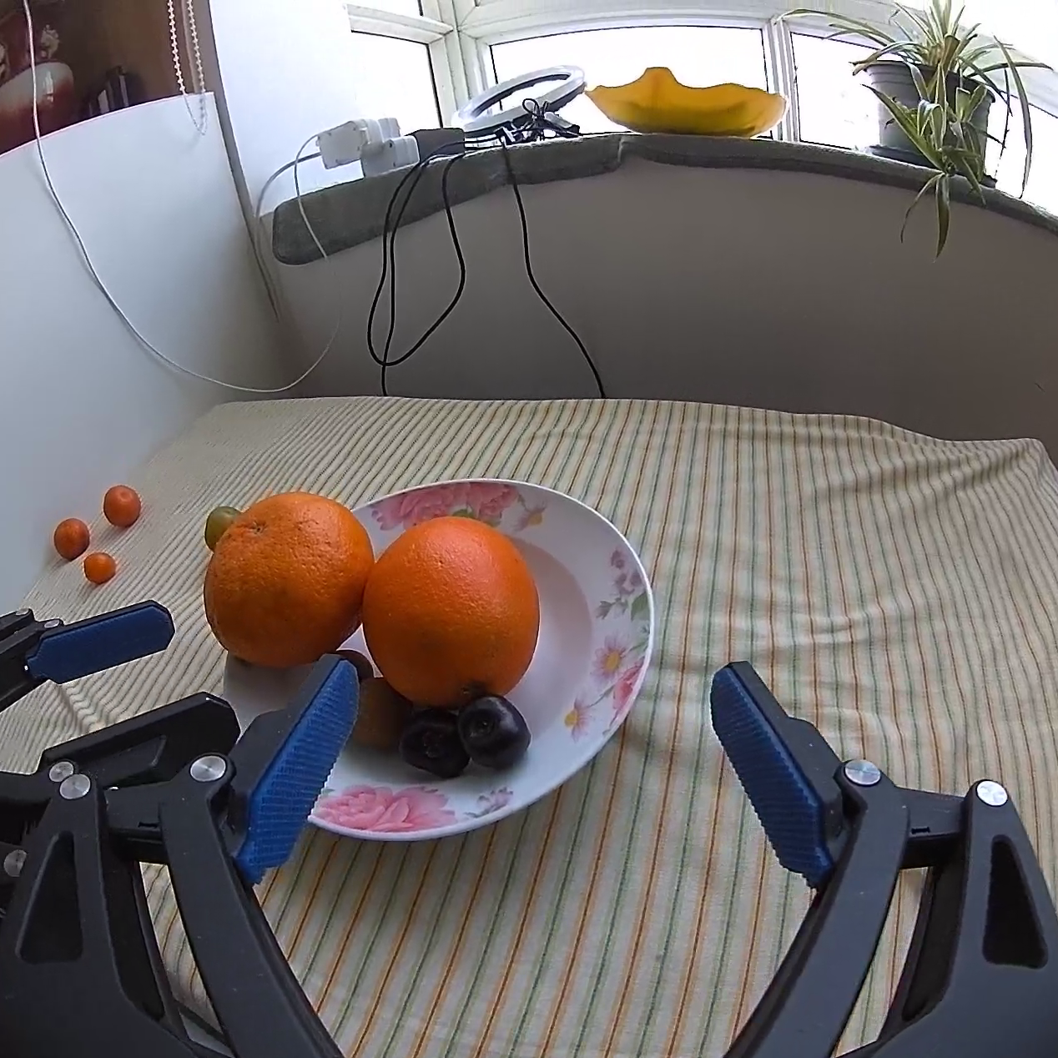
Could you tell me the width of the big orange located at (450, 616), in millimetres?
roughly 61 mm
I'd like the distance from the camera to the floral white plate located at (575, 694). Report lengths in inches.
roughly 6.9 in
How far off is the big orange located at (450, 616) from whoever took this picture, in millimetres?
roughly 156 mm
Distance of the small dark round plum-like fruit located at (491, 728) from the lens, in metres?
roughly 0.148 m
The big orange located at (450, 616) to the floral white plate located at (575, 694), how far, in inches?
roughly 2.1 in
